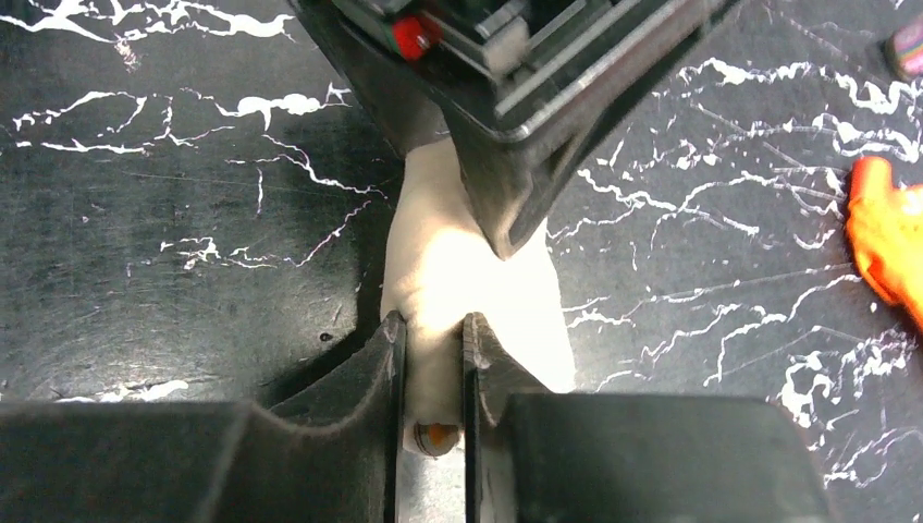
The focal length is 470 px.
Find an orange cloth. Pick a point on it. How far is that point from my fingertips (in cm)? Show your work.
Where the fingertips would meet: at (437, 322), depth ≈ 14.9 cm
Orange cloth: at (886, 207), depth ≈ 29.5 cm
Forward = object depth - fingertip depth = 29.5 - 14.9 = 14.6 cm
Right of the fingertips ≈ 27.6 cm
Down from the fingertips ≈ -5.5 cm
Total distance = √(forward² + right² + down²) = √(14.6² + 27.6² + (-5.5)²) = 31.7 cm
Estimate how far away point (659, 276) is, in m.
0.23
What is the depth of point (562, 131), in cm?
8.8
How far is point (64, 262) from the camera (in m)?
0.14
